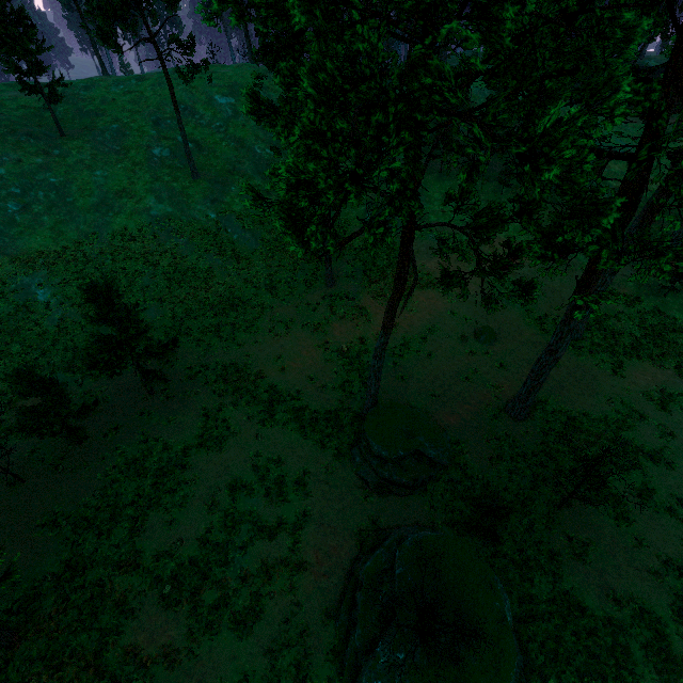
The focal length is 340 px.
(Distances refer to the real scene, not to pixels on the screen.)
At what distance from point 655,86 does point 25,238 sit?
137 ft

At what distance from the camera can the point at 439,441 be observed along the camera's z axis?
20688 mm

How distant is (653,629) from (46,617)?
1007 inches

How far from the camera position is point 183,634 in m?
14.6

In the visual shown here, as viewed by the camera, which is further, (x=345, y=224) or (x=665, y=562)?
(x=345, y=224)

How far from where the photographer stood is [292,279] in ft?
104

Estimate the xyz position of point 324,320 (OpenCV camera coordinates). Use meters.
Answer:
(-1.37, -1.73, 28.31)

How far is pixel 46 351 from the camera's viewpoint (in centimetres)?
2489

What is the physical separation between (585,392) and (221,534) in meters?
24.4

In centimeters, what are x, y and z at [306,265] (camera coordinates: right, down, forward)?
(-335, -736, 3294)

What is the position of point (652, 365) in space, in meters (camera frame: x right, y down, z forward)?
(22.90, 1.77, 25.14)

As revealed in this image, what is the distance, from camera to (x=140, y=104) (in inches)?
1742

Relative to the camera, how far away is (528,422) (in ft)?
72.0

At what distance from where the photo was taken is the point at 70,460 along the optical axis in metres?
19.2

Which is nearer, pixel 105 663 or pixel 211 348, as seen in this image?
pixel 105 663

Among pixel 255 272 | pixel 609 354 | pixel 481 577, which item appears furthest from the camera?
pixel 255 272

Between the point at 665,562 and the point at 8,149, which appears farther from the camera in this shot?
the point at 8,149

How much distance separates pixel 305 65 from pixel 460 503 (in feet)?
64.5

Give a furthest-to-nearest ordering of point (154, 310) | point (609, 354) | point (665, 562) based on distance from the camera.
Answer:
point (154, 310) → point (609, 354) → point (665, 562)

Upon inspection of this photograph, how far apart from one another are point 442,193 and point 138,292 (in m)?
34.3

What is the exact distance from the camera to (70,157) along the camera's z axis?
35781 millimetres

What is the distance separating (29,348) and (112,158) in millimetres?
24399

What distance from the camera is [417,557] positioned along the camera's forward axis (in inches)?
549
